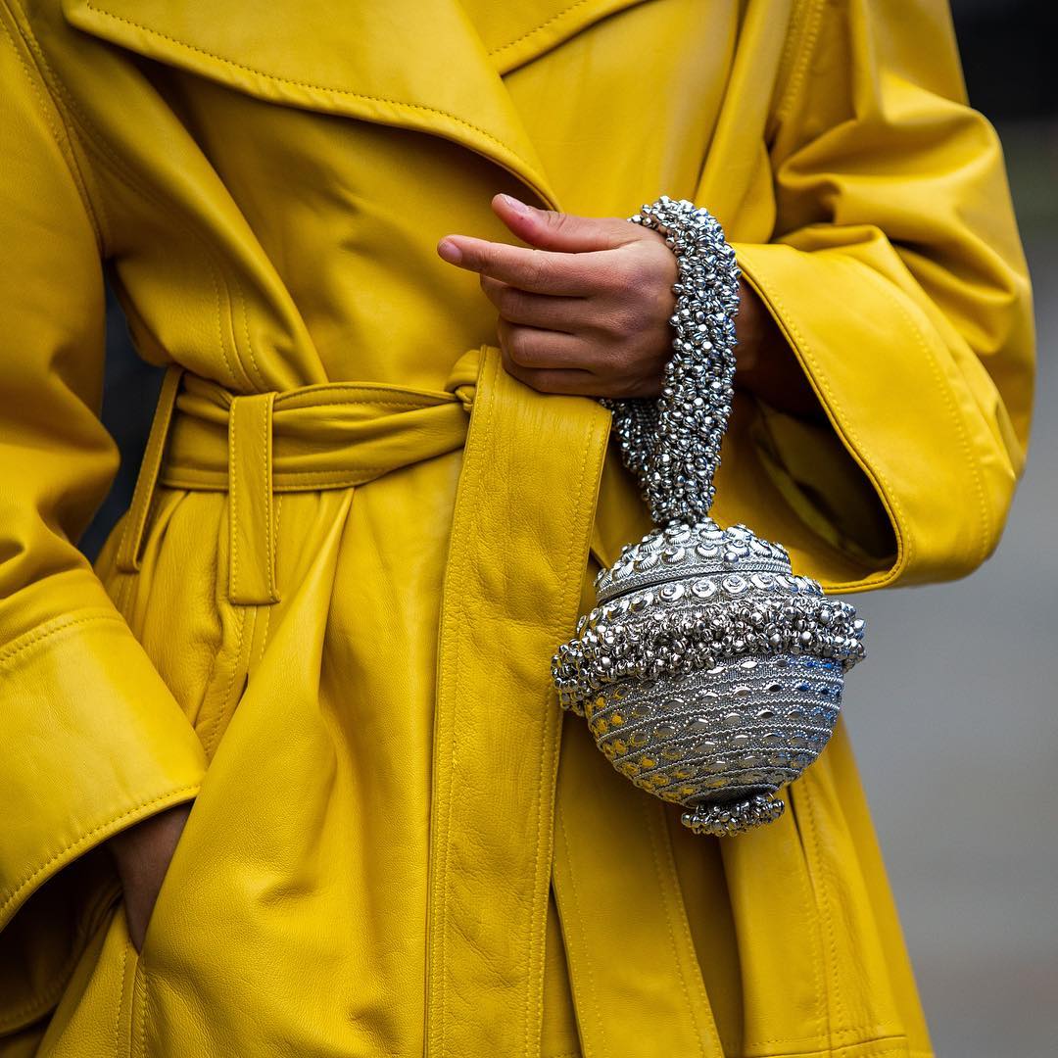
Range to the belt loop at (251, 502)?
Answer:
91.8 cm.
At what distance from the camera does the silver beaded handbag at (705, 593) appear?
Answer:
80.1 cm.
Could you estimate how far pixel (602, 4) is from the camera?
Answer:
91.0 cm.
Looking at this photo, what's the depth of pixel (22, 88)?
Answer:
90.2 cm.
Checking: how far is pixel (457, 484) from my camera right now?
Answer:
88.9 cm.
